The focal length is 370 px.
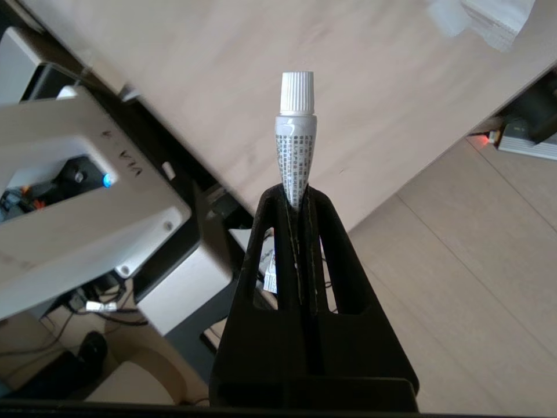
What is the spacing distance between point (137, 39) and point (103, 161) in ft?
0.603

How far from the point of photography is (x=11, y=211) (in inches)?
17.48

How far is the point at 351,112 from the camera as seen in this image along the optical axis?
194 mm

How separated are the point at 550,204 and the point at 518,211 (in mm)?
63

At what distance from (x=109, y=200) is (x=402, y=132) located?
27.3 centimetres

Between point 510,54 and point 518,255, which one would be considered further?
point 518,255

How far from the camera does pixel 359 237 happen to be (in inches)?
42.51

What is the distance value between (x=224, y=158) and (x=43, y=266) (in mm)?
158

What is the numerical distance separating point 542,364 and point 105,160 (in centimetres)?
114.7

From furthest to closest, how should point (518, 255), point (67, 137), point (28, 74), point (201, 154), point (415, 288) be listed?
point (415, 288) → point (518, 255) → point (28, 74) → point (67, 137) → point (201, 154)

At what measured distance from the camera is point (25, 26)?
1.335 ft

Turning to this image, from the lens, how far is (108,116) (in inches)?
16.39

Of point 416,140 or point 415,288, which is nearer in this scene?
point 416,140

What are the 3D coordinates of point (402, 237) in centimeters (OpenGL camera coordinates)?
(33.3, -7.5, -102.4)

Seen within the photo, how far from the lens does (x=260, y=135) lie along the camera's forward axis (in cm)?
21.7

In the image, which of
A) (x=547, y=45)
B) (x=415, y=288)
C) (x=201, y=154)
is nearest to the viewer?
(x=547, y=45)

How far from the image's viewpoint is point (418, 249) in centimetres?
101.7

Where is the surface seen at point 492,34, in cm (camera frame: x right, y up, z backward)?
(9.1, 7.5, -16.2)

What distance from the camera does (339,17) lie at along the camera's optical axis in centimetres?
18.2

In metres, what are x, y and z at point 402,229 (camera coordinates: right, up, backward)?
(0.332, -0.055, -1.017)

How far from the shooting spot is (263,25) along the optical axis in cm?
19.5

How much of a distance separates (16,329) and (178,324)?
1651mm
